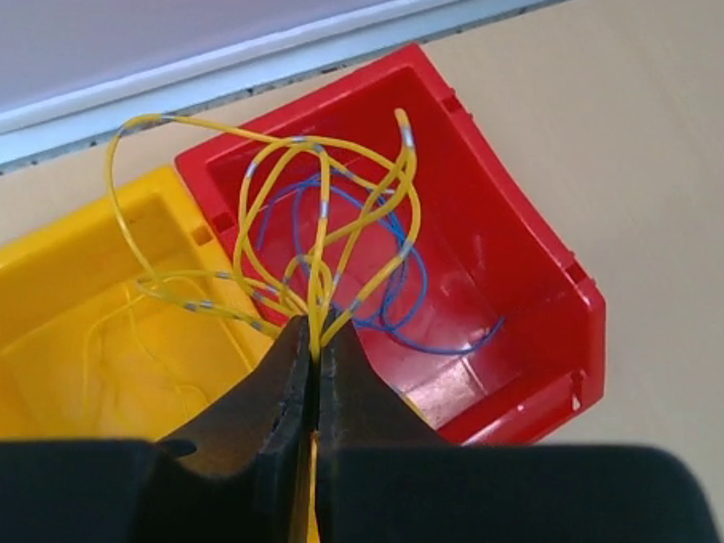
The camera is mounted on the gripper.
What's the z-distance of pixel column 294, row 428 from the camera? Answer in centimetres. 8.3 cm
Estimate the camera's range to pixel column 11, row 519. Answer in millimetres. 31 mm
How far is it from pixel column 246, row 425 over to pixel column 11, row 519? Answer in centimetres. 5.3 cm
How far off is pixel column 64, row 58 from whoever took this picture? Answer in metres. 0.310 m
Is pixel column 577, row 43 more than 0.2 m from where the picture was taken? yes
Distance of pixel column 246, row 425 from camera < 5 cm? no
